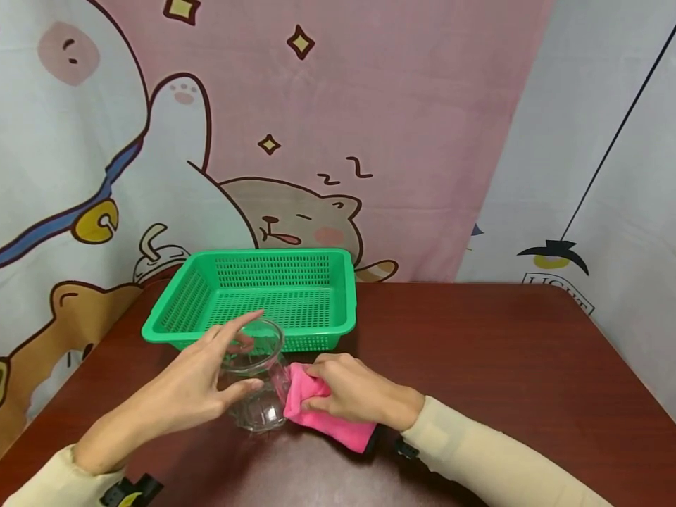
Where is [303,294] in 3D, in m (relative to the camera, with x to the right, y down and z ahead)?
(-0.078, 0.103, 0.766)

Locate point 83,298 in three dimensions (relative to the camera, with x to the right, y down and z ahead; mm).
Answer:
(-463, 91, 643)

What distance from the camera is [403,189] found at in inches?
25.12

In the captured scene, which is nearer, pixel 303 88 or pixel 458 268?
pixel 303 88

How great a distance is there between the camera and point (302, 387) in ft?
1.600

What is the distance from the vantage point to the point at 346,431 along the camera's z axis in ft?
1.500

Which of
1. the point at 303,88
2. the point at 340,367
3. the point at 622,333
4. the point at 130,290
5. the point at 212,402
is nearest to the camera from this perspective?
the point at 212,402

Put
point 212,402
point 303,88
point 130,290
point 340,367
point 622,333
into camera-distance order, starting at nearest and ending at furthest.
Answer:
1. point 212,402
2. point 340,367
3. point 303,88
4. point 622,333
5. point 130,290

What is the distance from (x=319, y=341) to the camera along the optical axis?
56.9 centimetres

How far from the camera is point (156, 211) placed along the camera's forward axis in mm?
751

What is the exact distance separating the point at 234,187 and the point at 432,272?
0.489 meters

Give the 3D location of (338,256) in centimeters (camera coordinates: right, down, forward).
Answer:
(0.3, 0.8, 74.4)

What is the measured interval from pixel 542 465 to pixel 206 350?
0.414m

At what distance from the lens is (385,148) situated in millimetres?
589

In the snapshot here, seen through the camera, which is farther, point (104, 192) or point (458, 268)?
point (458, 268)

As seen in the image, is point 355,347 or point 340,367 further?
point 355,347

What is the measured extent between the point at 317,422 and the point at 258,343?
15.2cm

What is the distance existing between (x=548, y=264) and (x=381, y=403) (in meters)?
0.597

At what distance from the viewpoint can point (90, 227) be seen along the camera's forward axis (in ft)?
1.911

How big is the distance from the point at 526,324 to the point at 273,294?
558 mm

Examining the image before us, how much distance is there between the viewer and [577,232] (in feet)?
2.280

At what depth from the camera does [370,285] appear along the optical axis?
807 millimetres

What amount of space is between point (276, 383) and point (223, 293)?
1.215 feet
